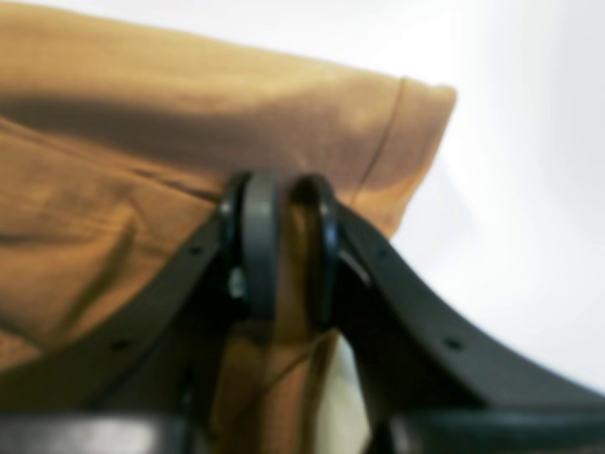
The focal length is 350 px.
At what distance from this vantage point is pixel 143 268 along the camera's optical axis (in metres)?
0.108

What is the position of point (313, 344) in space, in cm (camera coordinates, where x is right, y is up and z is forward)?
(0.3, -3.6, 10.6)

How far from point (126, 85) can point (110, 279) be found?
0.062m

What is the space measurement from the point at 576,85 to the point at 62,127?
21.8 cm

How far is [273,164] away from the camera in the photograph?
0.117 metres

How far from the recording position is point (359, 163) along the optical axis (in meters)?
0.123

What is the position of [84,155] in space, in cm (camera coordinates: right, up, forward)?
(-7.1, 2.3, 10.9)

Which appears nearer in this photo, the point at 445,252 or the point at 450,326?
the point at 450,326

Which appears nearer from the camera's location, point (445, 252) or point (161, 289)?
point (161, 289)

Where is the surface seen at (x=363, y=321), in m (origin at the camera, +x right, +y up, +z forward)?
(0.014, -0.022, 0.081)

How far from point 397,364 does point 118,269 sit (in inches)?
3.43

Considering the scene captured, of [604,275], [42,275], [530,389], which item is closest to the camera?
[530,389]

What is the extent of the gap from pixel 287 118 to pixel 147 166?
5.0 cm

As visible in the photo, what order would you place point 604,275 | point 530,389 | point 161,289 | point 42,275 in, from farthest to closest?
point 604,275 → point 42,275 → point 161,289 → point 530,389

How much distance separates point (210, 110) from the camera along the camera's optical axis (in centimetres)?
11.0

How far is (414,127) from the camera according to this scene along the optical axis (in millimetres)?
127

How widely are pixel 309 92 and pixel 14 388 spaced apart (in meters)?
0.107

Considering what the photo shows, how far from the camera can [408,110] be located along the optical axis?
0.126 metres

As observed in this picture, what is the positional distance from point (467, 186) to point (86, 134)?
13.9cm

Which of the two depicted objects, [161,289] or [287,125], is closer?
[161,289]

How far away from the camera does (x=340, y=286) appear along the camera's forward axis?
0.303 feet

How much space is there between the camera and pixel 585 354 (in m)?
0.129

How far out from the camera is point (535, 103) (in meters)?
0.158
